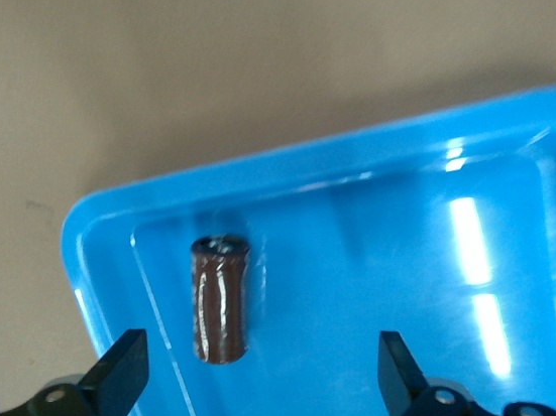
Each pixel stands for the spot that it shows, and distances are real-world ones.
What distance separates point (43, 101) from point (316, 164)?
168 mm

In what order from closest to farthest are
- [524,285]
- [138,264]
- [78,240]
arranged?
[524,285], [78,240], [138,264]

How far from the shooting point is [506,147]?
15.4 centimetres

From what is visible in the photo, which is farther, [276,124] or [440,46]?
[276,124]

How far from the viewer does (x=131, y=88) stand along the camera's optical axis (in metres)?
0.21

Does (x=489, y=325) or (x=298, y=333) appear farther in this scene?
(x=298, y=333)

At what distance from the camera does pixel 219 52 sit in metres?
0.19

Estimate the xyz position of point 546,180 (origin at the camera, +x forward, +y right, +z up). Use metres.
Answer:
(0.164, 0.116, 0.012)

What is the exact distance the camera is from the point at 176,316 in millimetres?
236

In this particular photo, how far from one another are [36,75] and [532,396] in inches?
12.40

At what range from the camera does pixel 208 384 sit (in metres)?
0.25

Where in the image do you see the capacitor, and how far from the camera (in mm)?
(220, 298), 194 mm

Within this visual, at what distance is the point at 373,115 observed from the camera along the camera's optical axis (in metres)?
0.18

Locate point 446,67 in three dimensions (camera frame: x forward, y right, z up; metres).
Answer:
(0.168, 0.074, 0.062)

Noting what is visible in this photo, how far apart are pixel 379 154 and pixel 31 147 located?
8.03 inches

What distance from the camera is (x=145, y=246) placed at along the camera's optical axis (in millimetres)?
227

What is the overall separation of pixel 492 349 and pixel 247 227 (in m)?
0.14

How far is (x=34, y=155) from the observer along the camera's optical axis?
0.770 feet
